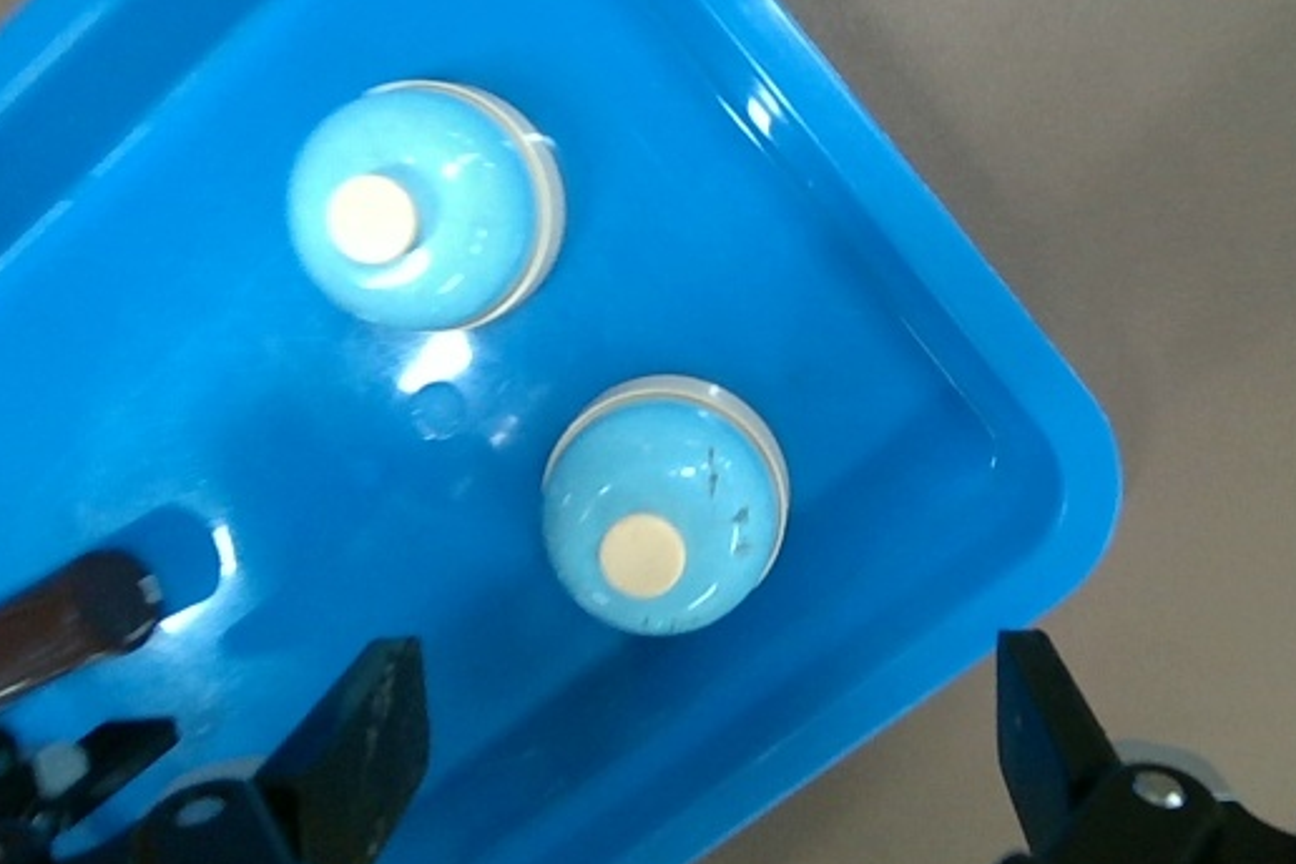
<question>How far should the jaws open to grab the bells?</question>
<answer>6.3 centimetres</answer>
